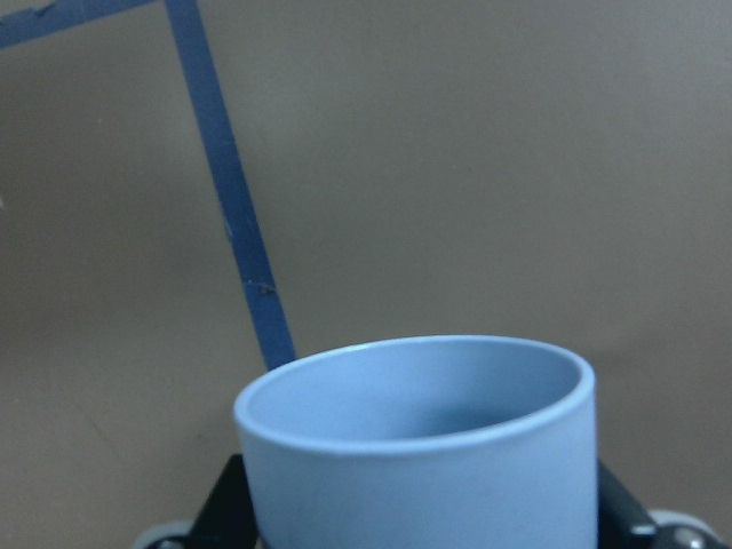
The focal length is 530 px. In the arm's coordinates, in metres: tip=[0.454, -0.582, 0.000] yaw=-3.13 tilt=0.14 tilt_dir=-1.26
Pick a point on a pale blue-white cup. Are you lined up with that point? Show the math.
Pale blue-white cup: pixel (423, 458)
Going straight down, the gripper lands at: (408, 466)
Gap right in the image: about 0.001 m
Gap up in the image: about 0.024 m
Image right, in the arm's axes = (cos(yaw), sin(yaw)) = (cos(-3.13), sin(-3.13)) = (-1.000, -0.012)
Image up, in the arm's axes = (-sin(yaw), cos(yaw)) = (0.012, -1.000)
Move = gap right * image right + gap up * image up = 0.001 * (-1.000, -0.012) + 0.024 * (0.012, -1.000) = (-0.001, -0.024) m
New position = tip + move = (0.454, -0.582) + (-0.001, -0.024) = (0.453, -0.606) m
Distance to move = sqrt((-0.001)^2 + (-0.024)^2) = 0.024 m
Lined up (within 0.02 m)? 0.024 >= 0.02, so no
